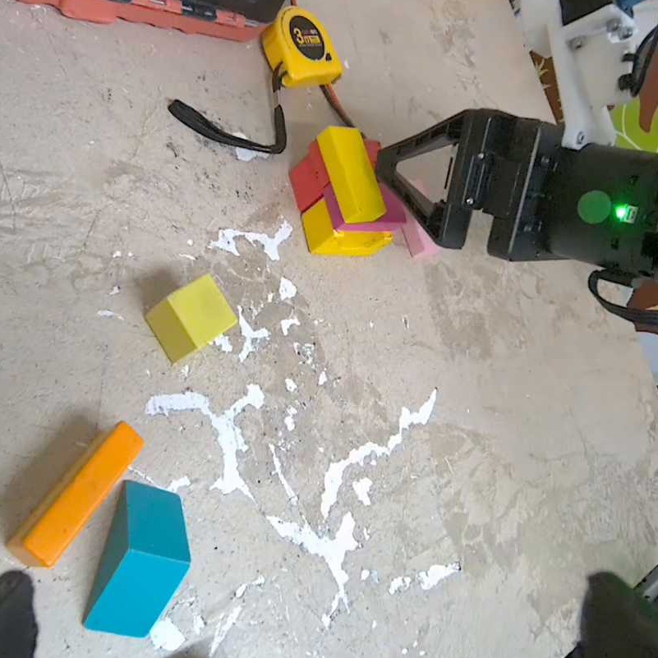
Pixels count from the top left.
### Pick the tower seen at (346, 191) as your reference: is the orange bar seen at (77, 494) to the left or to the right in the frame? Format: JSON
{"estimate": "left"}

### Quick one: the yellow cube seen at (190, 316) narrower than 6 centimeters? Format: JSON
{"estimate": true}

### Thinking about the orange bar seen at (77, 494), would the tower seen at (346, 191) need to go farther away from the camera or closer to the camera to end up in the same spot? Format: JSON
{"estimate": "closer"}

